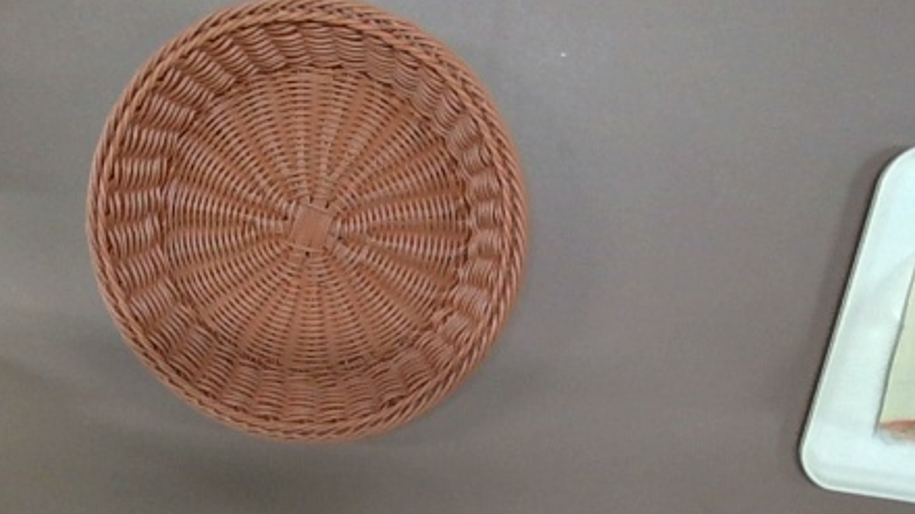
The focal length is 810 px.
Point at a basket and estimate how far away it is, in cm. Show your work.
Location: (306, 200)
Endpoints: (88, 217), (525, 217)
Size in pixels = 525 − 88 = 437 px
Real size ≈ 28.8 cm
Distance = focal length × real size / size in pixels = 810 × 28.8 / 437 = 53.4 cm
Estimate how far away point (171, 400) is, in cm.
61.9
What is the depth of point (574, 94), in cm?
56.6
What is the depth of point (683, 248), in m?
0.59
